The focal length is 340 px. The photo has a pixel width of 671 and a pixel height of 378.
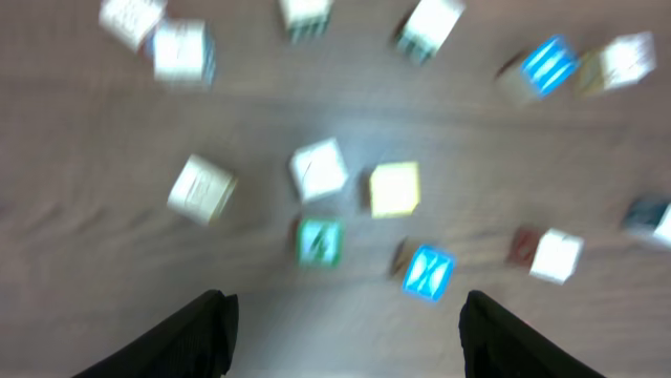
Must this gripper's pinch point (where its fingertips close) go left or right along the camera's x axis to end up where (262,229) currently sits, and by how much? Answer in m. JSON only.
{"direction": "left", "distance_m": 0.055}

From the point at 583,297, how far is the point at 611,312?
31mm

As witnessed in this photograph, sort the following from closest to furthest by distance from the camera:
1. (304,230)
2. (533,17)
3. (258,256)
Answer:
(304,230) → (258,256) → (533,17)

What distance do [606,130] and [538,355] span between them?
0.316 m

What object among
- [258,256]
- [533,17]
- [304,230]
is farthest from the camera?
[533,17]

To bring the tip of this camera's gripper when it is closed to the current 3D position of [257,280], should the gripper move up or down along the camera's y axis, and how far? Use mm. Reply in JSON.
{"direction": "down", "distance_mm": 35}

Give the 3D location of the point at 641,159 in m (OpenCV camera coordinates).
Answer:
(0.268, -0.027, 0.297)

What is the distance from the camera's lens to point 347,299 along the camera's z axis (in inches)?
10.51

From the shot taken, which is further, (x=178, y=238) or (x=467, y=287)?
(x=467, y=287)

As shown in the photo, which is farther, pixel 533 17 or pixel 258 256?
pixel 533 17

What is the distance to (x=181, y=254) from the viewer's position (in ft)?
0.827

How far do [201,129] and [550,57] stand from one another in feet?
0.870

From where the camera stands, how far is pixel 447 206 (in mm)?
276

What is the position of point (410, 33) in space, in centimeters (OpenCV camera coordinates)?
(5.2, -11.1, 24.0)

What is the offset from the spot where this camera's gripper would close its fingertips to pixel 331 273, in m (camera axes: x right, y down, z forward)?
(-0.003, 0.031, 0.170)

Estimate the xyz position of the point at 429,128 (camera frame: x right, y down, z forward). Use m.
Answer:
(0.075, -0.049, 0.274)

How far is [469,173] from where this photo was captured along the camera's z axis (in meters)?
0.278

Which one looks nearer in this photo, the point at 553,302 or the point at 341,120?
the point at 341,120

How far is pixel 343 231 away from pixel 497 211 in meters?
0.130

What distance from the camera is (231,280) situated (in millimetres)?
256

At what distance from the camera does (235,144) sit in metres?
0.256

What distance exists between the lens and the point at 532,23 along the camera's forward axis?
0.284m

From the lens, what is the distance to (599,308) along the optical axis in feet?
0.960

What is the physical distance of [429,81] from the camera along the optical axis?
0.274m

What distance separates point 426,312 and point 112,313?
238mm

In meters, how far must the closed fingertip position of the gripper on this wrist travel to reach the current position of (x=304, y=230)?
0.138

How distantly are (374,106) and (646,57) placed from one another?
0.249 m
